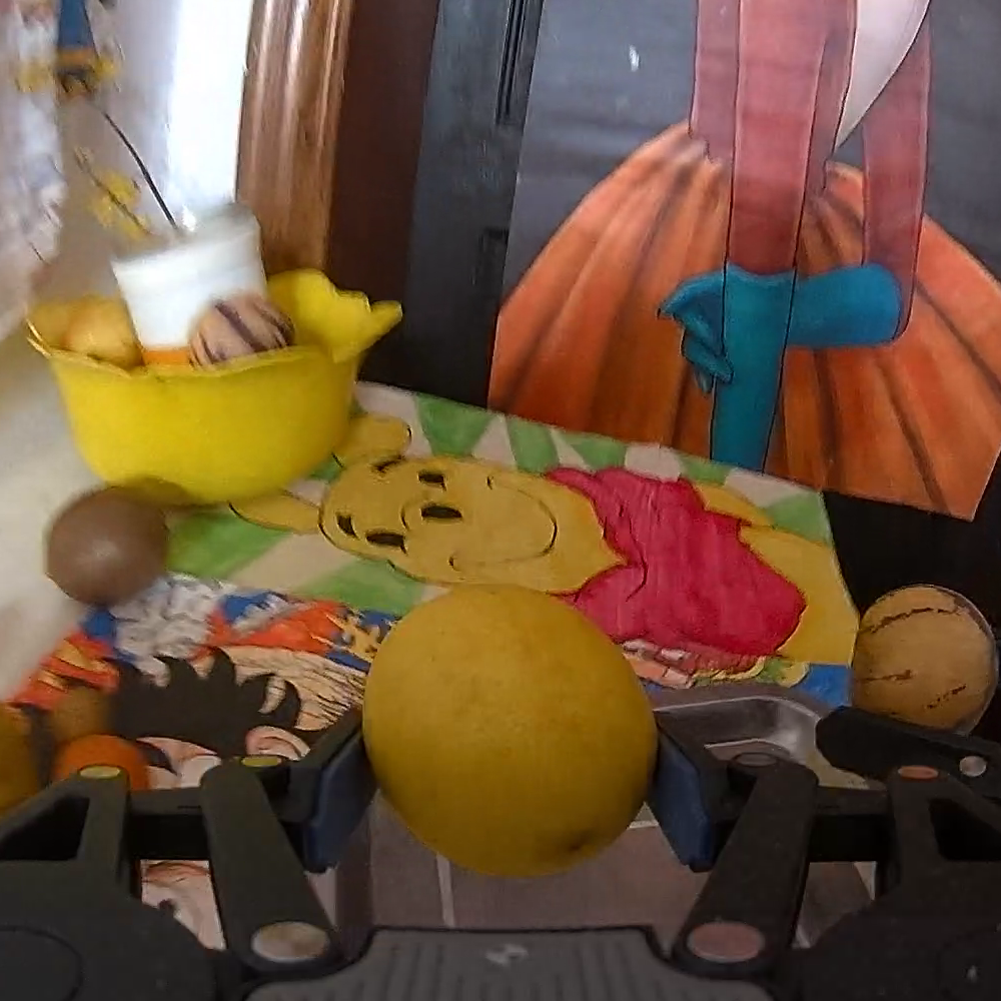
Since the round yellow fruit at x=510, y=730 won't move, the yellow bowl at x=242, y=427 must go to the right in the image to meet it.
In distance from the camera, the round yellow fruit at x=510, y=730 compared with the yellow bowl at x=242, y=427 is closer.
The way the round yellow fruit at x=510, y=730 must go, vertically in the frame, to land at the yellow bowl at x=242, y=427 is up.
